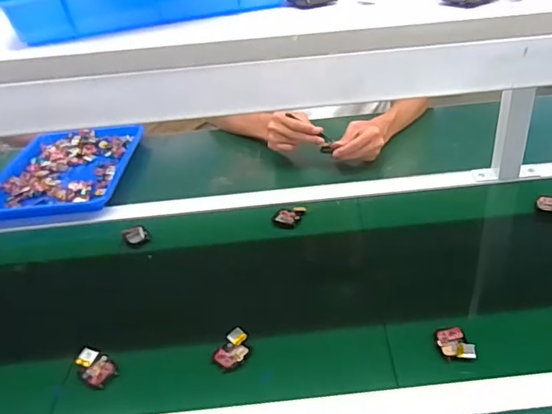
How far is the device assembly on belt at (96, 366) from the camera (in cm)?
62.5
